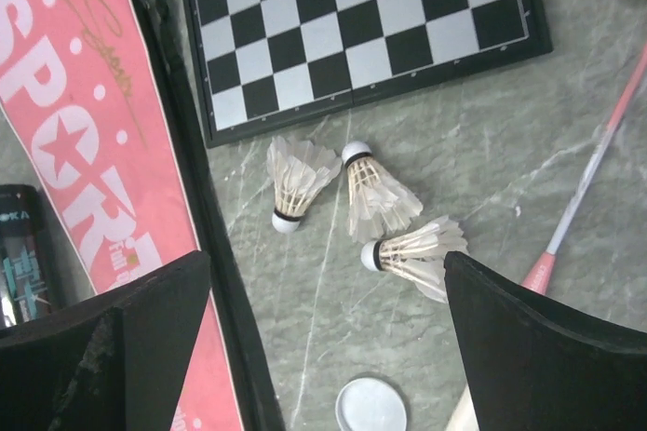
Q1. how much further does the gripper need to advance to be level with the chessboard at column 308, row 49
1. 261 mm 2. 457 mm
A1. 1

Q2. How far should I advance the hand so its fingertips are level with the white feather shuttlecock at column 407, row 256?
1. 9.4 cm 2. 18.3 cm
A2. 1

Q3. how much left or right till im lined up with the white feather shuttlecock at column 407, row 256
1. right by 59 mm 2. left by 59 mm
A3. 1

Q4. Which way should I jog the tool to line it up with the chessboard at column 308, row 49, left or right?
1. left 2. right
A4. 1

